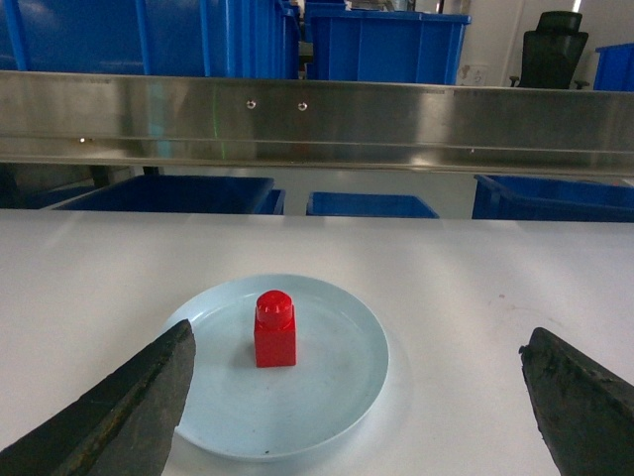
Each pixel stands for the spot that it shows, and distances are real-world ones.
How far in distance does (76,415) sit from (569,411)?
9.5cm

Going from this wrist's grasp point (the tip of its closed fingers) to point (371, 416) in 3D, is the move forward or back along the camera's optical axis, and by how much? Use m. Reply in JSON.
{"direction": "forward", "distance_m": 0.175}

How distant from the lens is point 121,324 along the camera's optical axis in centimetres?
34.7

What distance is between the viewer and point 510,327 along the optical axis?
0.37m

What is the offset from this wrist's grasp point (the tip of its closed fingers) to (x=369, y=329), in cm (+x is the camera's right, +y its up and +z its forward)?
(3.0, -4.9, 23.5)

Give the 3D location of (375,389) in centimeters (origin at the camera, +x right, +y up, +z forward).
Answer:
(3.8, -10.5, 28.5)

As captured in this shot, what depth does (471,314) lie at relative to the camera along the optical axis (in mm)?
379

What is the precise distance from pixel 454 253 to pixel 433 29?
24.92 inches

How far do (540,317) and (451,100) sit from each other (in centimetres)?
24.9

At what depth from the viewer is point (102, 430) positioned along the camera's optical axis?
6.3cm

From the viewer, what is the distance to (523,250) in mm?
488

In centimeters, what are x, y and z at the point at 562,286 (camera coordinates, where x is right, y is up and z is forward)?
(26.0, -4.4, 42.7)

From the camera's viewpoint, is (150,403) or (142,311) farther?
(142,311)

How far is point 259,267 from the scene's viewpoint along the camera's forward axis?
0.43 m

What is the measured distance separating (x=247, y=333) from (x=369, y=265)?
0.549ft

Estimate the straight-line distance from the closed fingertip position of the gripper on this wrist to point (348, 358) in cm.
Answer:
22.7

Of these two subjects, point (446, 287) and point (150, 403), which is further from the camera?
point (446, 287)

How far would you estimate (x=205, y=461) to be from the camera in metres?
0.25

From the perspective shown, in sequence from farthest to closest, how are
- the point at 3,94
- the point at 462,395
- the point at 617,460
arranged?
the point at 3,94 > the point at 462,395 > the point at 617,460

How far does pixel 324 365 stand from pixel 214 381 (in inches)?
3.32

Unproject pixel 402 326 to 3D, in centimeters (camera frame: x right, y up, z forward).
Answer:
(7.1, -7.4, 35.8)

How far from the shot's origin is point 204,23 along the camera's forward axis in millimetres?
402

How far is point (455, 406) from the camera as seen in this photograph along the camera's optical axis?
0.29 metres

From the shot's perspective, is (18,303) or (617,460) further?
(18,303)

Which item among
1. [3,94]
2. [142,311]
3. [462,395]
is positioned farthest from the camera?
[3,94]

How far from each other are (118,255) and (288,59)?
28.72 inches

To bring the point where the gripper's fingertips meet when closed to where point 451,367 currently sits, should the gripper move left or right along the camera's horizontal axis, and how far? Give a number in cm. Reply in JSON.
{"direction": "right", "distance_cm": 9.4}
